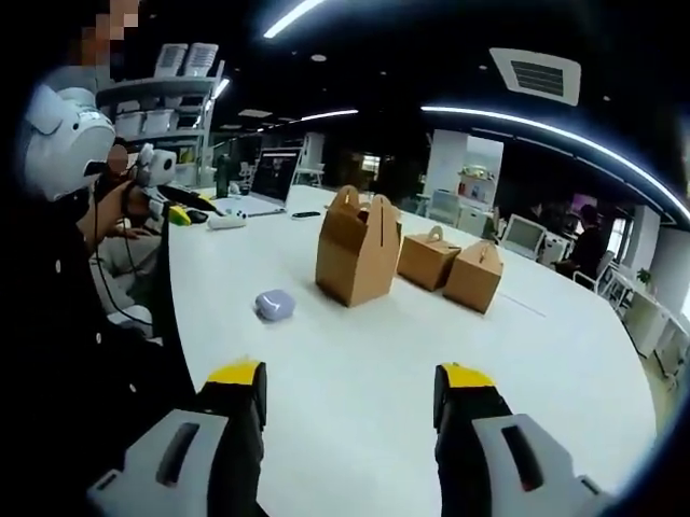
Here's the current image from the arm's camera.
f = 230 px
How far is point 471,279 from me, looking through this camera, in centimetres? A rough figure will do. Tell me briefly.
From the lens, point 471,279 is about 37 cm away.
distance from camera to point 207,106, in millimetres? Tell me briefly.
Point 207,106 has a depth from the camera of 1549 mm.
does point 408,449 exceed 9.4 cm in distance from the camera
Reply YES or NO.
YES
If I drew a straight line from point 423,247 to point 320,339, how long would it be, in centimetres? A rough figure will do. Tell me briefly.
Between point 423,247 and point 320,339, the distance is 27 cm.
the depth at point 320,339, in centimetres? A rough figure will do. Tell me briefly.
Point 320,339 lies at roughly 27 cm from the camera.
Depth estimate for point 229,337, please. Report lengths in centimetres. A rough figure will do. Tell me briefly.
Seen from the camera, point 229,337 lies at a depth of 24 cm.
